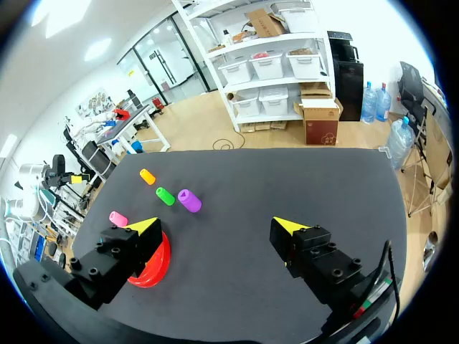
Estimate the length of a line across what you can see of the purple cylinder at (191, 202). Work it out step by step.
Real size ~ 6.3 cm
Opposite edges: (180, 191), (199, 210)
Apparent size = sqrt((199 - 180)**2 + (210 - 191)**2) = 27 px
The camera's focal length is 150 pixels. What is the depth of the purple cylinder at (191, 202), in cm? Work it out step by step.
Distance = focal length * real size / apparent size = 150 * 6.3 / 27 = 35.0 cm
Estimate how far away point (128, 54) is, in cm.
309.5
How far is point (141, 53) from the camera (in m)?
3.135
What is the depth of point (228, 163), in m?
0.419
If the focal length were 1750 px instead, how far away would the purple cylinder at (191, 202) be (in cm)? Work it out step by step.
Distance = focal length * real size / apparent size = 1750 * 6.3 / 27 = 408.3 cm
